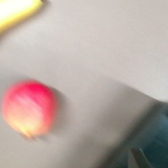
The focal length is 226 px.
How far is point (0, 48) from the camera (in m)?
0.382
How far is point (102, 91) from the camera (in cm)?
36.6
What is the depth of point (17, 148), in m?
0.379
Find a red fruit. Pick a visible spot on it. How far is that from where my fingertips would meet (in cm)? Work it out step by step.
Where the fingertips would meet: pixel (62, 159), depth ≈ 16.4 cm
Red fruit: pixel (29, 108), depth ≈ 30.5 cm
Forward = object depth - fingertip depth = 30.5 - 16.4 = 14.1 cm
Right of the fingertips ≈ -5.3 cm
Down from the fingertips ≈ -1.6 cm
Distance = √(forward² + right² + down²) = √(14.1² + (-5.3)² + (-1.6)²) = 15.1 cm
